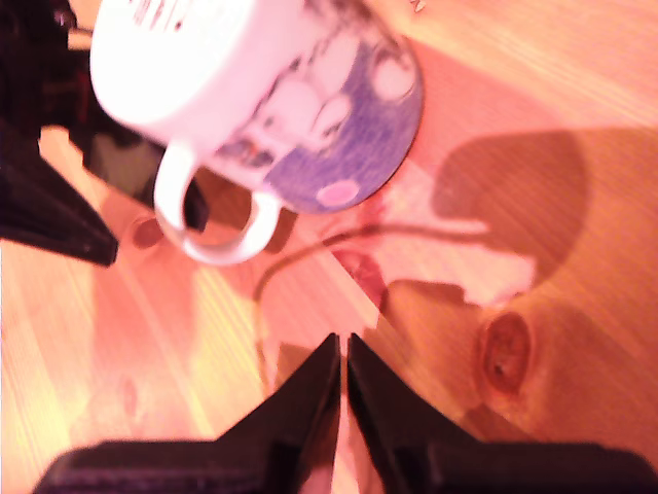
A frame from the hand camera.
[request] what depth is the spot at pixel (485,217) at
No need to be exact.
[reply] around 6 inches
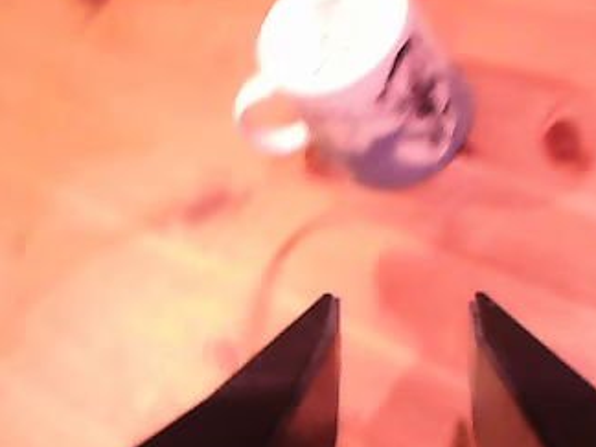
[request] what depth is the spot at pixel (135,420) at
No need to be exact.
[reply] around 16 inches
